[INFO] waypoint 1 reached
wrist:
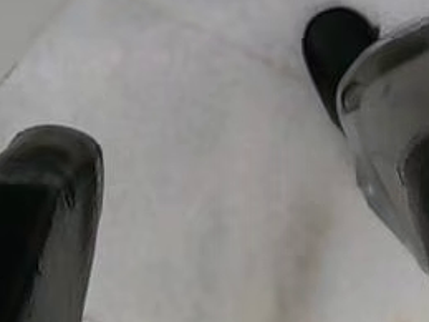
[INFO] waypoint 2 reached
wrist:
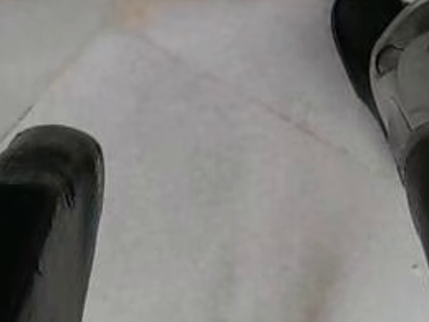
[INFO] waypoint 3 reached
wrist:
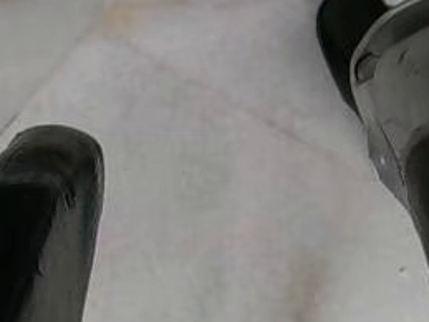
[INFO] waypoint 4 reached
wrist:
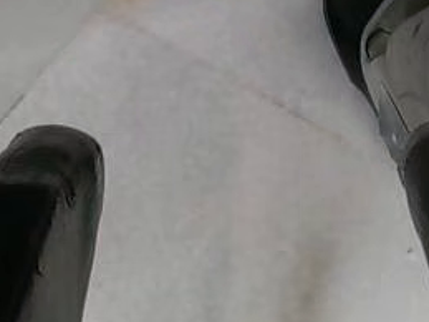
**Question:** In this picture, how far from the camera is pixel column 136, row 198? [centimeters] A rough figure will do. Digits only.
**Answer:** 65

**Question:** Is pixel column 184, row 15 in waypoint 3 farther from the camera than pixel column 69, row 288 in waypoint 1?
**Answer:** Yes.

